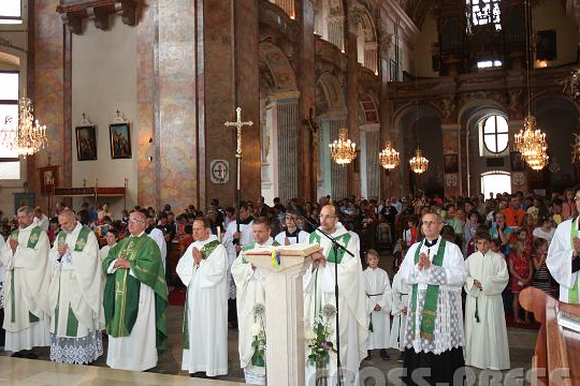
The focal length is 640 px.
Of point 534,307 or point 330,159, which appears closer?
point 534,307

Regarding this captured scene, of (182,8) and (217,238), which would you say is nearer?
(217,238)

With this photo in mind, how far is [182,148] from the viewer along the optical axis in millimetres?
16006

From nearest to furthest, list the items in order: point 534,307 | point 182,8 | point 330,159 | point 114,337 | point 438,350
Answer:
point 534,307
point 438,350
point 114,337
point 182,8
point 330,159

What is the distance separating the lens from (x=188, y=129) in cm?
1595

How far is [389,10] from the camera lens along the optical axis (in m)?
31.8

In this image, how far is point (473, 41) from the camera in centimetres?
3519

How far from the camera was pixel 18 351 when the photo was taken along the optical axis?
8.01 meters

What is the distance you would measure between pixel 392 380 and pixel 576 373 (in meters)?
4.95

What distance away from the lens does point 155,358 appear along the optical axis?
719 cm

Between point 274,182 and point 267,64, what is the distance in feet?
15.5

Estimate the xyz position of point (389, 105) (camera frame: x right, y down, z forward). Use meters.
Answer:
(4.96, -4.38, 32.05)

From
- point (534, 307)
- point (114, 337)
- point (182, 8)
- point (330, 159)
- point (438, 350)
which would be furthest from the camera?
point (330, 159)

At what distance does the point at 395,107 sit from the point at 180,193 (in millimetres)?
18589

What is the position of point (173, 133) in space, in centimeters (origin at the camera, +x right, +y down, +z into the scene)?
(-294, -151, 1611)

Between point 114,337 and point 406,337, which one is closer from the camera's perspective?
point 406,337

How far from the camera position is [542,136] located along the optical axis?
2053 centimetres

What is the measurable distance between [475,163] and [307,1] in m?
18.6

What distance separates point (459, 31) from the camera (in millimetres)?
35880

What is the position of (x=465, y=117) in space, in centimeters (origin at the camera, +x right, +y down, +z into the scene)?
(937, -405, 3433)

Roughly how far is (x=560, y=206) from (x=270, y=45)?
1065cm

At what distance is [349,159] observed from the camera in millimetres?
22855

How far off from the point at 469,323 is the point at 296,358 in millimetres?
3003
